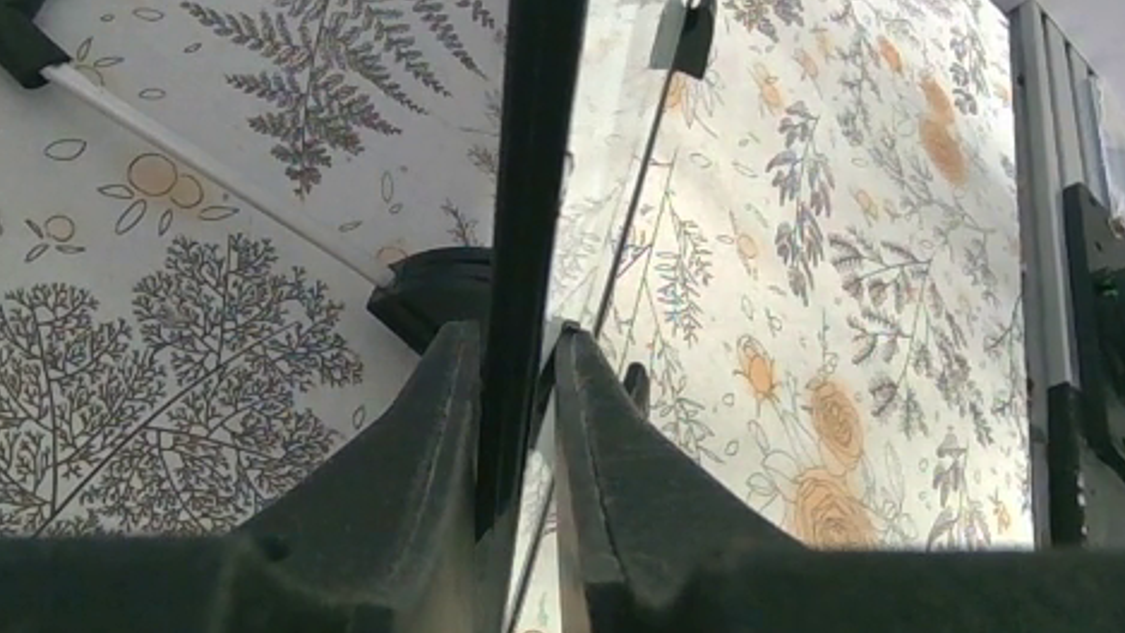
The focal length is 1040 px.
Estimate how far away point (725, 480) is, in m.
0.29
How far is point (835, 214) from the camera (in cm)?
40.6
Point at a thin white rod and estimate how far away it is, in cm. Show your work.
Position in the image: (63, 75)
Endpoints: (54, 68), (390, 277)
Apparent size = √((390 − 54)² + (277 − 68)²) = 396 px
Actual size ≈ 8.5 cm
Depth = focal length × actual size ÷ apparent size = 1040 × 8.5 ÷ 396 = 22.3 cm
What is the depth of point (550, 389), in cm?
12.9
